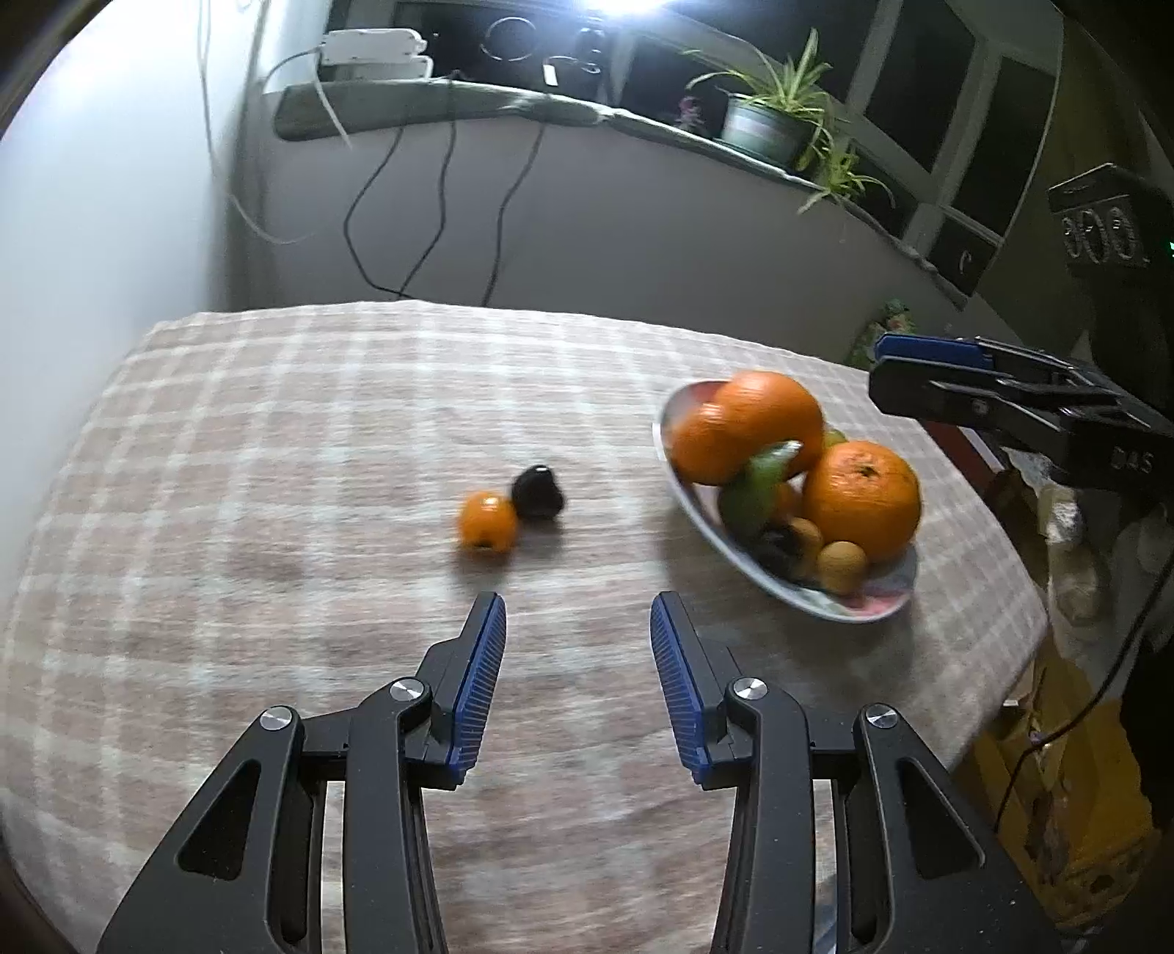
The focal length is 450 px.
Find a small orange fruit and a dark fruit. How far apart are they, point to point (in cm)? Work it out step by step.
Small orange fruit: pixel (706, 452), depth ≈ 19.1 cm
Dark fruit: pixel (536, 494), depth ≈ 19.7 cm
Gap in the image plane ≈ 7.7 cm
Depth gap = 19.7 - 19.1 = 0.6 cm
Distance = sqrt(gap in the image plane^2 + depth gap^2) = sqrt(7.7^2 + 0.6^2) = 7.7 cm
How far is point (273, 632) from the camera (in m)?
0.14
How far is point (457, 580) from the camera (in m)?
0.18
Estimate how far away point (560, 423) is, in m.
0.26
